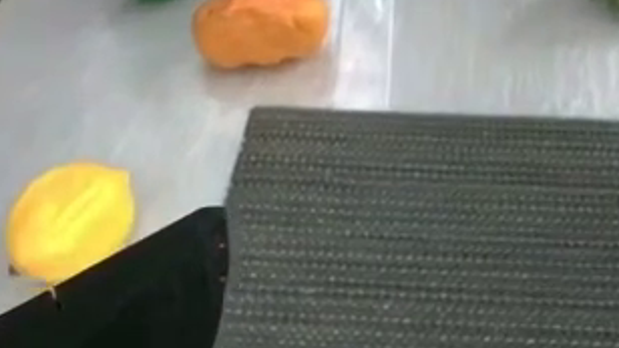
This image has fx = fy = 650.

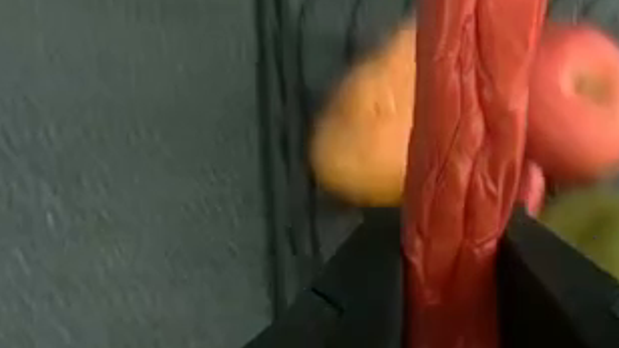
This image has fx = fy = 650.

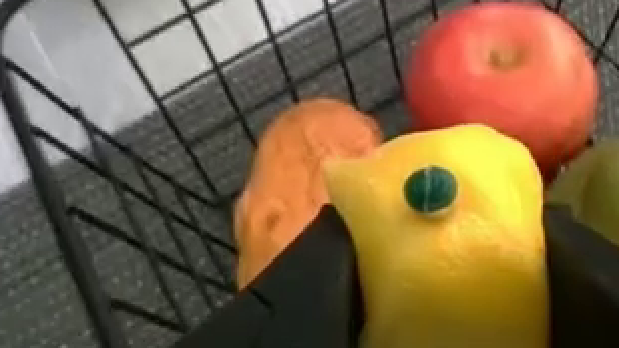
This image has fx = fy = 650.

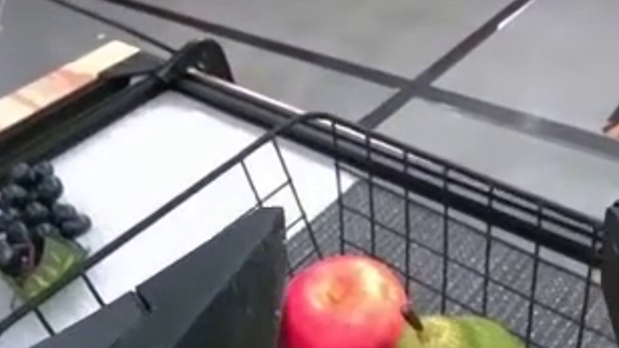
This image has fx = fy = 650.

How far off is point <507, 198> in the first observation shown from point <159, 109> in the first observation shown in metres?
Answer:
About 0.235 m, straight-line.
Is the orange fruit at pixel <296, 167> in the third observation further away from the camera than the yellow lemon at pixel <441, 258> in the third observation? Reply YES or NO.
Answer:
YES
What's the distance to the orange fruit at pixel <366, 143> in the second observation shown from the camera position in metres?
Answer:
About 0.267 m.
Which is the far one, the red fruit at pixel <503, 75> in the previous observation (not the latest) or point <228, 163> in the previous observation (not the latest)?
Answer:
Point <228, 163> in the previous observation (not the latest) is the more distant one.
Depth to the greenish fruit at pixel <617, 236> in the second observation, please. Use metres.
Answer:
0.237 m.
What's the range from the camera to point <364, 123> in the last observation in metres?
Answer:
About 2.120 m.
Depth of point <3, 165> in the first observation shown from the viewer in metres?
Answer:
About 0.428 m.
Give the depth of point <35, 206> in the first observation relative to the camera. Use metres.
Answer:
Looks like 0.343 m.
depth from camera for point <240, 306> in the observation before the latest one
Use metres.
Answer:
0.073 m from the camera.
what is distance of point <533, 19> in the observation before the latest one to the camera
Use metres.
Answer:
It's roughly 0.245 m from the lens.
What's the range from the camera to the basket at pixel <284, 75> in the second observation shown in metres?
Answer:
I'd estimate 0.323 m.
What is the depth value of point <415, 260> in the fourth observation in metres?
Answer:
Its depth is about 0.461 m.
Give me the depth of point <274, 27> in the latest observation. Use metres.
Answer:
2.820 m or so.
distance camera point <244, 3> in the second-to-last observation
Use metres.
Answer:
Roughly 0.368 m.
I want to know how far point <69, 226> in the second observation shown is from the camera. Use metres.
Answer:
Roughly 0.288 m from the viewpoint.
